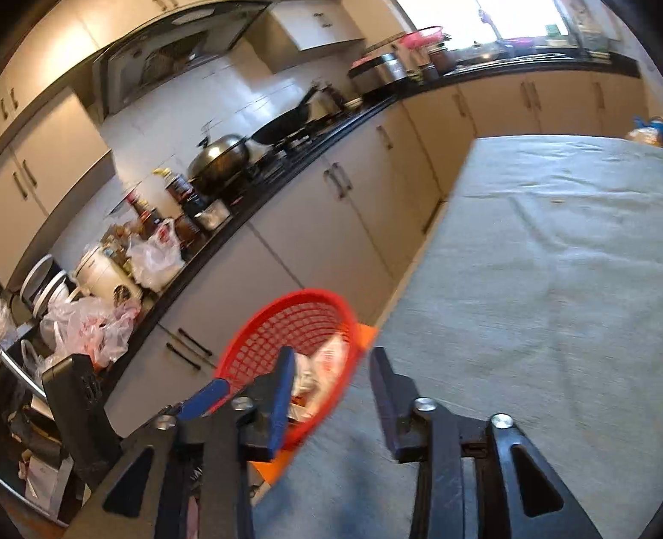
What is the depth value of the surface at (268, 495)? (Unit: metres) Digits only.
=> 0.149
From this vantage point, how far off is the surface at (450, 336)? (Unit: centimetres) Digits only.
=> 18.6
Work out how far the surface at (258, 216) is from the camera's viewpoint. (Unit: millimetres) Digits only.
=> 777
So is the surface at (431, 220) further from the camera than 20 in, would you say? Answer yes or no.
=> yes
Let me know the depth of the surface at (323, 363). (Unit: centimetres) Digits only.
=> 26.2
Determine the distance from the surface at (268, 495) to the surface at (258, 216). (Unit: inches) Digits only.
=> 29.1
